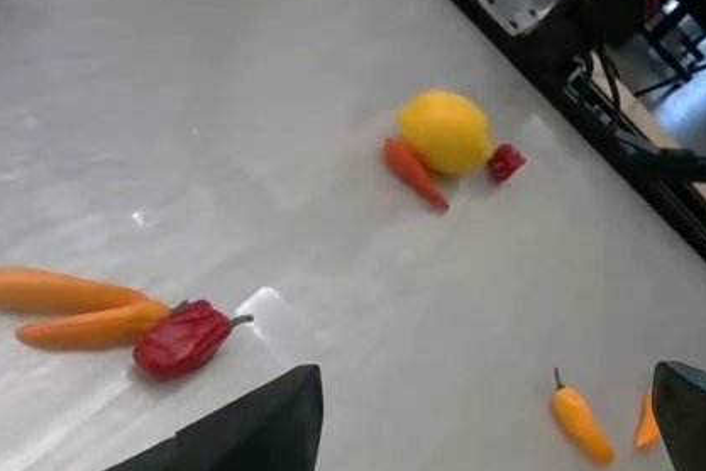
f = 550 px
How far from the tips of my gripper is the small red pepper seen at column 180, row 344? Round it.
0.15 m.
